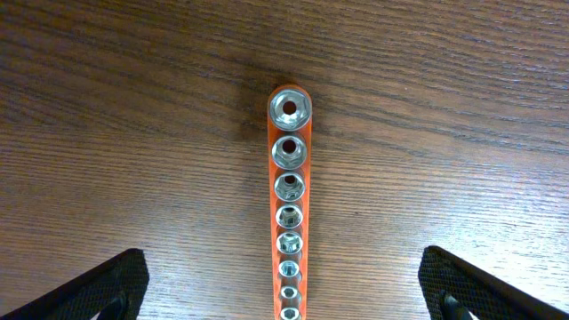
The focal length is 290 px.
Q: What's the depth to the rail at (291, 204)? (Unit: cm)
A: 12 cm
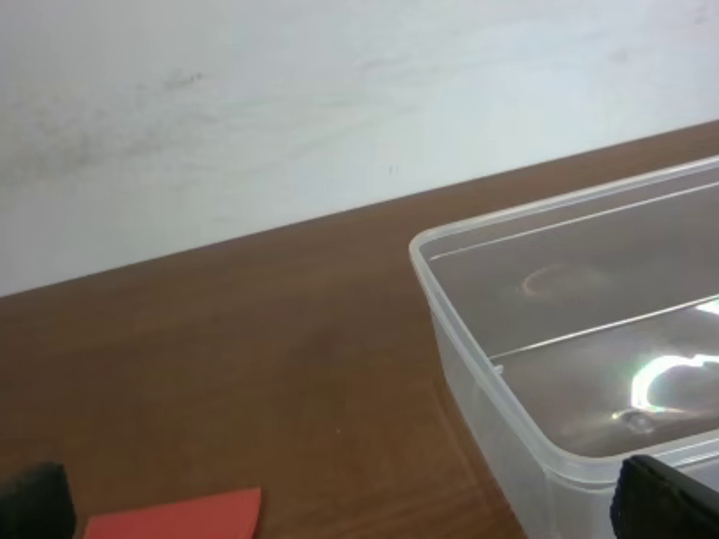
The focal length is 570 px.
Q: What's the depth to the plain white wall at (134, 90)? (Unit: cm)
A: 54 cm
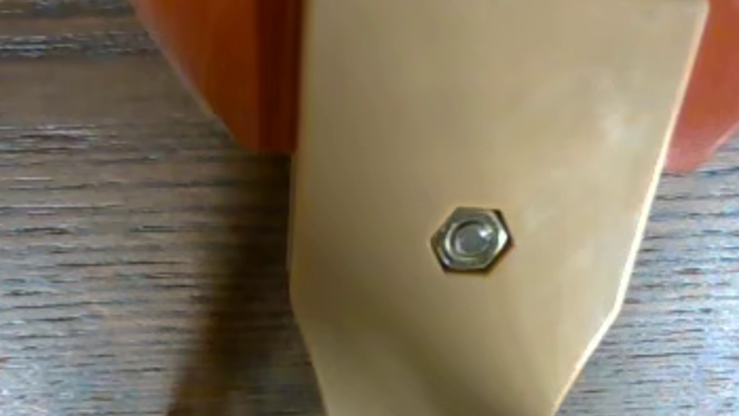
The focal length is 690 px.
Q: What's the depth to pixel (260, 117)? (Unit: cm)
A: 6 cm
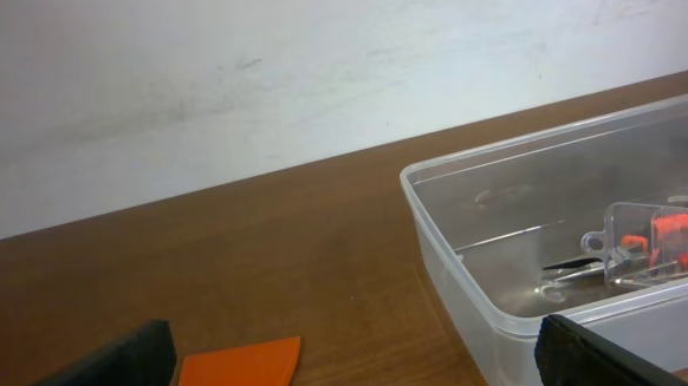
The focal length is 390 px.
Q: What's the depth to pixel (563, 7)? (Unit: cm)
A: 58 cm
